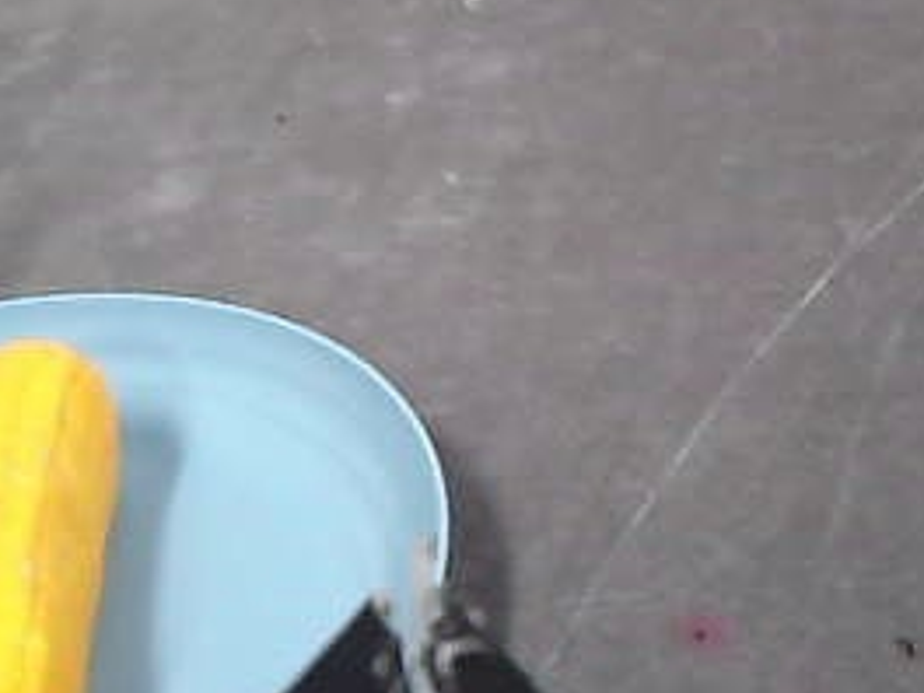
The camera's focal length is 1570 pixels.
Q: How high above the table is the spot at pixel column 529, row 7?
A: 0.0 cm
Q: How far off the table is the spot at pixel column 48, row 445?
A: 3.7 cm
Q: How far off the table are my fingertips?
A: 12.1 cm
